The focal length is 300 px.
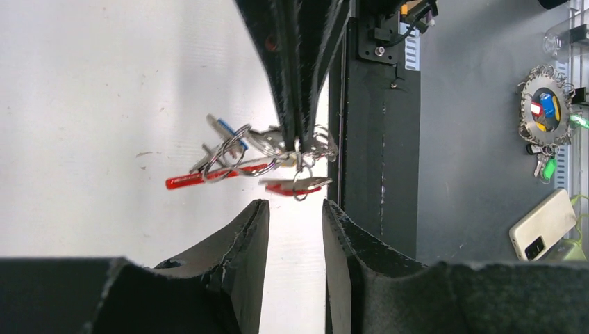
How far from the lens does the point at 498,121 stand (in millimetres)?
537

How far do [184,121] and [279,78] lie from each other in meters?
0.275

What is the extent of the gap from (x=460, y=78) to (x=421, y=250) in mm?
295

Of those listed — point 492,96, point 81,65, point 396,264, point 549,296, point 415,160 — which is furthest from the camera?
point 492,96

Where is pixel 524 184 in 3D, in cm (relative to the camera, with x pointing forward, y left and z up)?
(55.6, -42.1, -2.8)

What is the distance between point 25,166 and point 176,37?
214mm

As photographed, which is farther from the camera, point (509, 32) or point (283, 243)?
point (509, 32)

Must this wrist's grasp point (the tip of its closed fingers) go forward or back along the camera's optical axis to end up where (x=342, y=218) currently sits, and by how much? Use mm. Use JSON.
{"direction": "back", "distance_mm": 35}

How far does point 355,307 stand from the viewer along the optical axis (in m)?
0.066

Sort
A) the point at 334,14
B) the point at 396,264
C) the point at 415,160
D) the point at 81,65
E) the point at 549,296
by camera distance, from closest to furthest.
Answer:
1. the point at 549,296
2. the point at 396,264
3. the point at 334,14
4. the point at 81,65
5. the point at 415,160

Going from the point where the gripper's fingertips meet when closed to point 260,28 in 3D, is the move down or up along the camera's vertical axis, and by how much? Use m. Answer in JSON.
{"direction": "up", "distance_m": 0.070}

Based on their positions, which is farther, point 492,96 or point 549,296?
point 492,96

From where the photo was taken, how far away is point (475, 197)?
51.6 centimetres

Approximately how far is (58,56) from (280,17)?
338 mm

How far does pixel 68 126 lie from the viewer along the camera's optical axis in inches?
12.71

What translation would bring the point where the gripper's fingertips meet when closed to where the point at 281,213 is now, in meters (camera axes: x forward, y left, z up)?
(0.250, 0.021, -0.039)

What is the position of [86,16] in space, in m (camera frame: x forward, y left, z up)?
(0.330, 0.235, 0.170)

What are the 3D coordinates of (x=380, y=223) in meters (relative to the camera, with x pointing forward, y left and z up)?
(0.449, -0.123, -0.079)

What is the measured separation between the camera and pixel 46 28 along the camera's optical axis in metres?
0.318

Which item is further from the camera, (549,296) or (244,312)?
(244,312)

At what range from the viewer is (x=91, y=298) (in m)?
0.031

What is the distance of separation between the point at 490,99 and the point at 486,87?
2.3 centimetres

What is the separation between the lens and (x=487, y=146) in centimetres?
52.7

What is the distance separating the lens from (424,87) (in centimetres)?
48.3

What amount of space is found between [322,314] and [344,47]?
38.2 centimetres

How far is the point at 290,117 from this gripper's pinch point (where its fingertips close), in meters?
0.045

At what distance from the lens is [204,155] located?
36.9 centimetres
